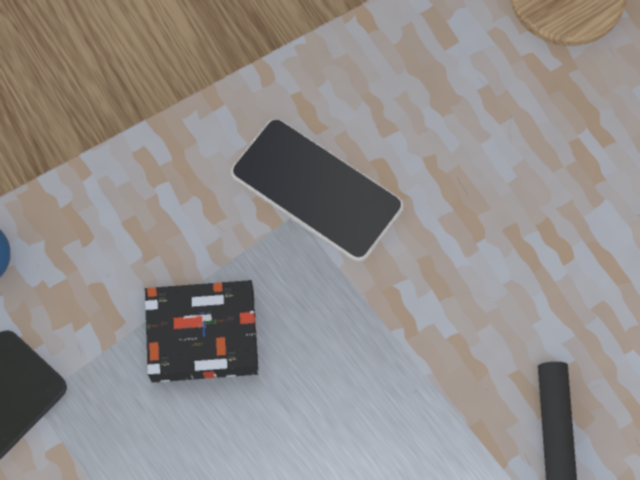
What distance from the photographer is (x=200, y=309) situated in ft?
3.915

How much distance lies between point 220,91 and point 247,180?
9.4cm

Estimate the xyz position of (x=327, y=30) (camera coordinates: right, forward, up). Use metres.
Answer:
(0.007, 1.314, 0.190)

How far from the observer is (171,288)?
1200mm

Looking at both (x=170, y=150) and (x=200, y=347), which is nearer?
(x=200, y=347)

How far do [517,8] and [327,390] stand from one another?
0.390 meters

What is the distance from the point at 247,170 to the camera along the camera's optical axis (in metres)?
1.258

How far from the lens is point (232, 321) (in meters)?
1.189

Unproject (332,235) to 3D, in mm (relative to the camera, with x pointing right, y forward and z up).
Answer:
(11, 1236, 4)

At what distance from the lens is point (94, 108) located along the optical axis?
6.682 feet

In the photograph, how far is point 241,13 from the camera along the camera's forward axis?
208.6 cm

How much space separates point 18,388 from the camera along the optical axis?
3.914 ft

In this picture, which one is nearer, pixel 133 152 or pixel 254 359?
pixel 254 359

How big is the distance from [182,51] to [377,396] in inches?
38.91

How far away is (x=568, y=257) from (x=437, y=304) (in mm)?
120

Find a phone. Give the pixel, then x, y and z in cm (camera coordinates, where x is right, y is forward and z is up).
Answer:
(317, 189), at (-0.2, 125.1, 4.4)

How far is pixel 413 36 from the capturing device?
4.299ft
